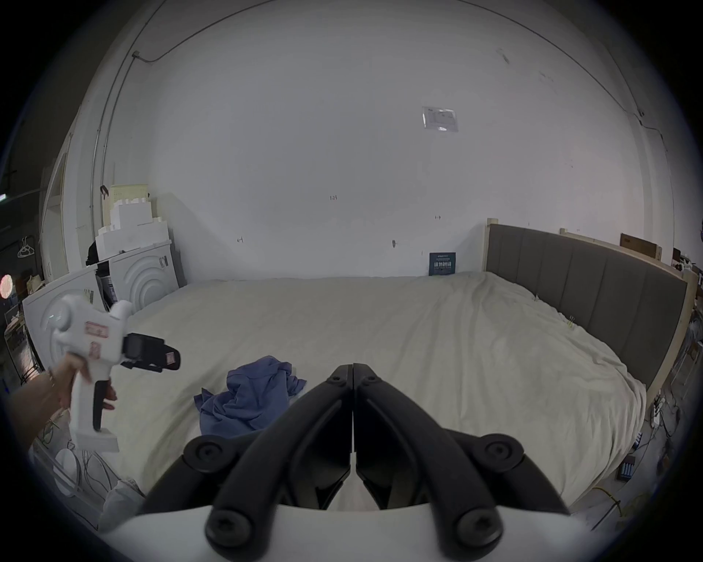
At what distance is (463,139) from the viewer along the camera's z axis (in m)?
0.968

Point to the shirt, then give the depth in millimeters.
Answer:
(249,395), 307 millimeters

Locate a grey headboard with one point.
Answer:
[586,289]

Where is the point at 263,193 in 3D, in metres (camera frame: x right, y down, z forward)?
(-0.546, -0.548, 1.144)

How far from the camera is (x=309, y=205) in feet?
3.797

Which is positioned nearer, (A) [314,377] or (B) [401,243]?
(A) [314,377]

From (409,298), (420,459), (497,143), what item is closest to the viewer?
(420,459)

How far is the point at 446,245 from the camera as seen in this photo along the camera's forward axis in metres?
1.180

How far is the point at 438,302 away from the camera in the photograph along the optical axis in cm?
74.8

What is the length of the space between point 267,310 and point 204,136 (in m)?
1.387

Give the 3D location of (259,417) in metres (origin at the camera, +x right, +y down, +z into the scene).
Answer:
(-0.154, 0.227, 0.278)

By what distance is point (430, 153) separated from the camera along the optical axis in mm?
1020

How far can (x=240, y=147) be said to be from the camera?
105.2 centimetres

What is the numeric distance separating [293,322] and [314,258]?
2.071 ft

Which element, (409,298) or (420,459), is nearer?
(420,459)

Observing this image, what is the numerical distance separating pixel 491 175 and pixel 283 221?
135.4 cm

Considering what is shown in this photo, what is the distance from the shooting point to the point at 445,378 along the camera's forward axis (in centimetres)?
39.6

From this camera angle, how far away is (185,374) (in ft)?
1.333

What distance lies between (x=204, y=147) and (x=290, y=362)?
157.4 cm
